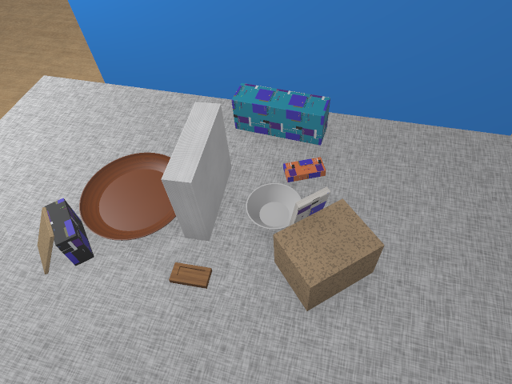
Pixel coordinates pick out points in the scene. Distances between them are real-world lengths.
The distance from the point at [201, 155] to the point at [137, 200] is 9.0 in.
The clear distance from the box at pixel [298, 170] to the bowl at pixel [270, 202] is 1.2 in.
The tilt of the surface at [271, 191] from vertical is 37°.
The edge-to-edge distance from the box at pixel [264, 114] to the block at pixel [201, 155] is 4.3 in.
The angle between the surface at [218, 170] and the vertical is 0°.
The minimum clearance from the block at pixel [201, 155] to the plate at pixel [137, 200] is 0.5 in.
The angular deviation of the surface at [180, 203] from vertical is 0°.
